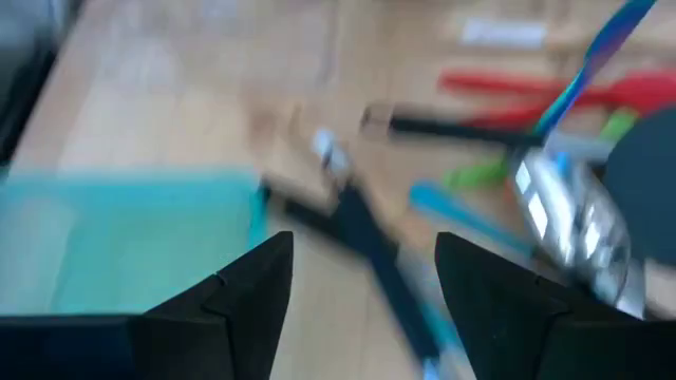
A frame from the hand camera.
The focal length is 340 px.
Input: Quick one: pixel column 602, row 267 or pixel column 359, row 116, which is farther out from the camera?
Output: Pixel column 359, row 116
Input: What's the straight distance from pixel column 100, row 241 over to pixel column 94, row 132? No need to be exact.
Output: 105 millimetres
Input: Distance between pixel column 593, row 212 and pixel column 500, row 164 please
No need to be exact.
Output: 73 millimetres
